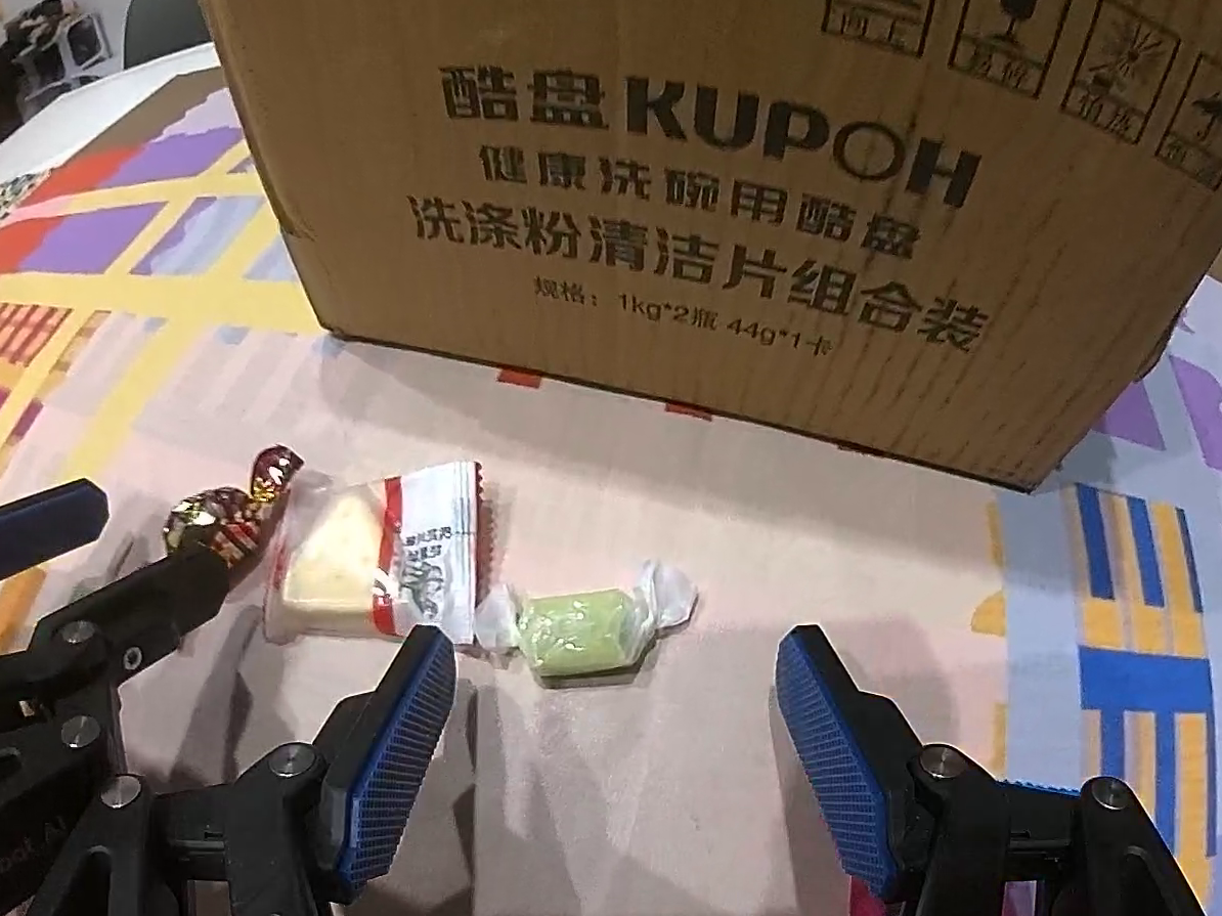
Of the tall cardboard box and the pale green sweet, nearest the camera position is the tall cardboard box.
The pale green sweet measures 2 cm across.
